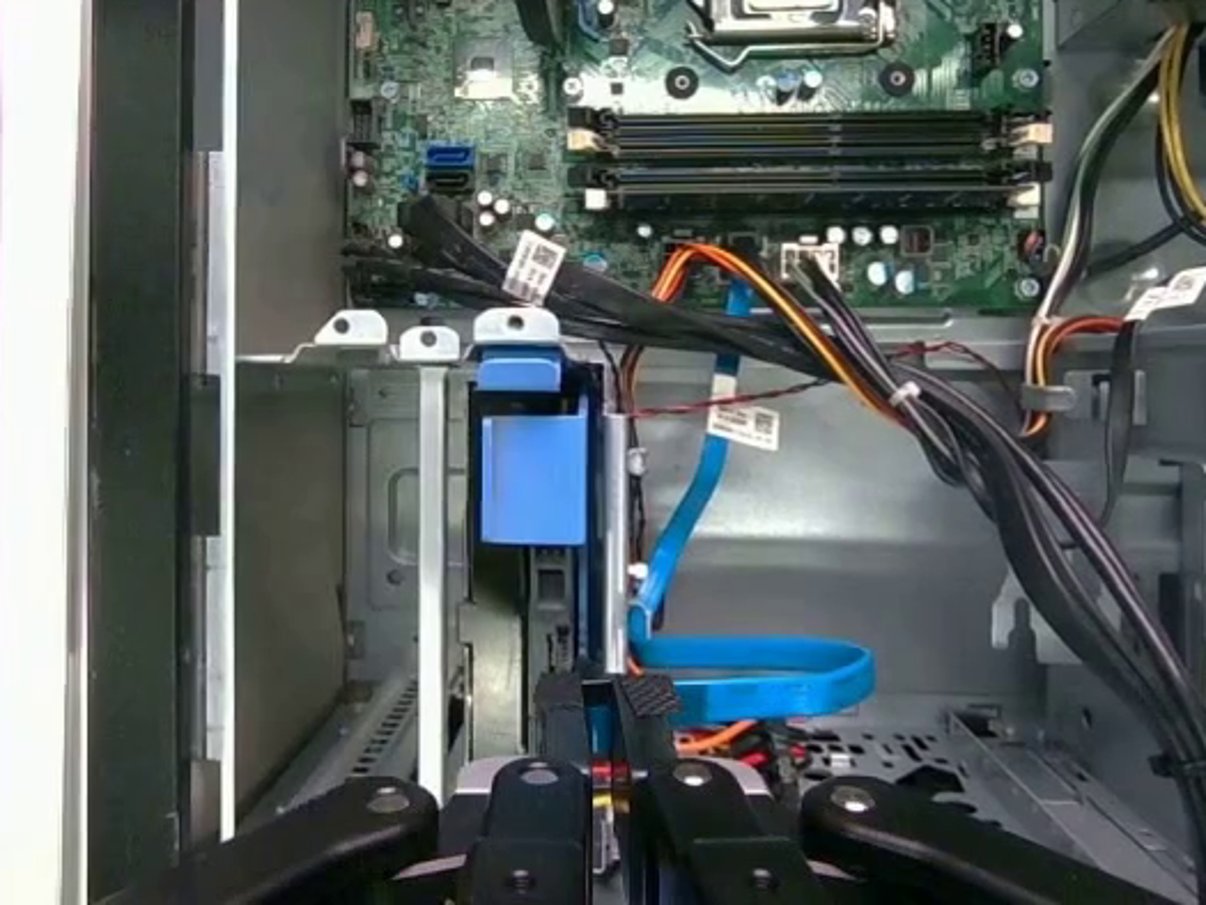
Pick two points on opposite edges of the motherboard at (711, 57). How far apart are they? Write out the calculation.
Real size ≈ 24.8 cm
Endpoints: (352, 57), (1044, 57)
Size in pixels = 1044 - 352 = 692 px
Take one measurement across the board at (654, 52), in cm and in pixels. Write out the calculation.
Real size ≈ 24.7 cm
Endpoints: (352, 48), (1041, 58)
Size in pixels = √((1041 - 352)² + (58 - 48)²) = 689 px
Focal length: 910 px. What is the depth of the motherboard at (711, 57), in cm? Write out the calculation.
Distance = focal length × real size / size in pixels = 910 × 24.8 / 692 = 32.6 cm
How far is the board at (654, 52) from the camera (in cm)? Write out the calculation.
Distance = focal length × real size / size in pixels = 910 × 24.7 / 689 = 32.6 cm
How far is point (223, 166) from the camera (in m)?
0.182
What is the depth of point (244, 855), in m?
0.095
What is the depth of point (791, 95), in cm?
32.3
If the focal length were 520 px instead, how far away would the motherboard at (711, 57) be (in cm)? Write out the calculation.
Distance = focal length × real size / size in pixels = 520 × 24.8 / 692 = 18.6 cm
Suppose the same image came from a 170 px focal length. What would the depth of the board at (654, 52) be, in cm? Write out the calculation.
Distance = focal length × real size / size in pixels = 170 × 24.7 / 689 = 6.1 cm
